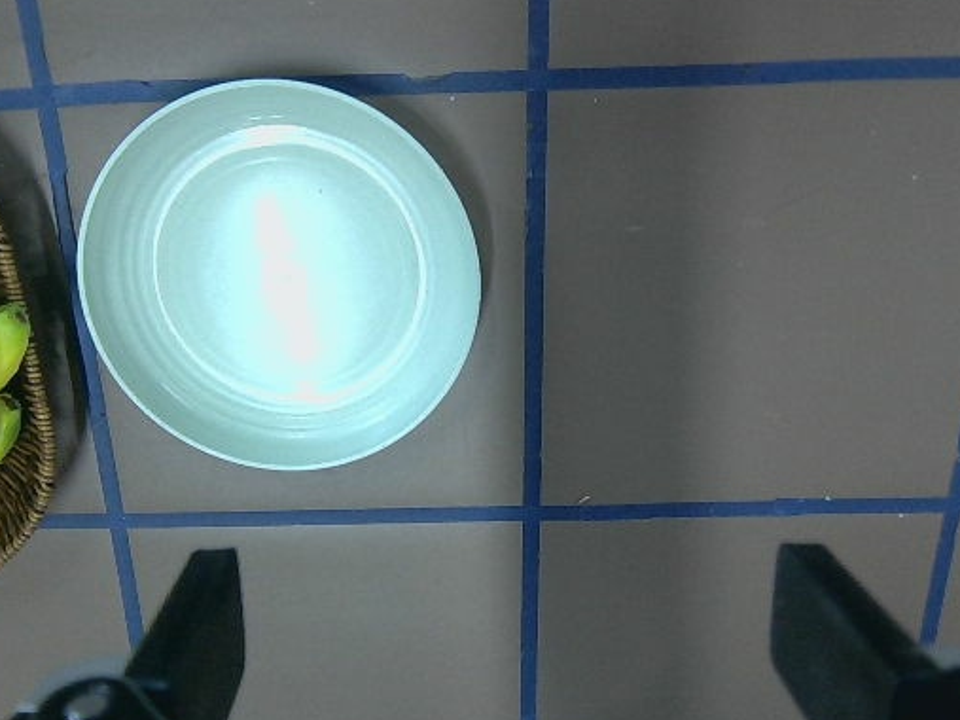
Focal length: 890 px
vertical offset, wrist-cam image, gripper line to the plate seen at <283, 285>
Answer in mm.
up 9 millimetres
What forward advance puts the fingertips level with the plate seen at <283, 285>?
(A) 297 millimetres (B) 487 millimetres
A
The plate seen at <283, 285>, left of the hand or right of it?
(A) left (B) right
A
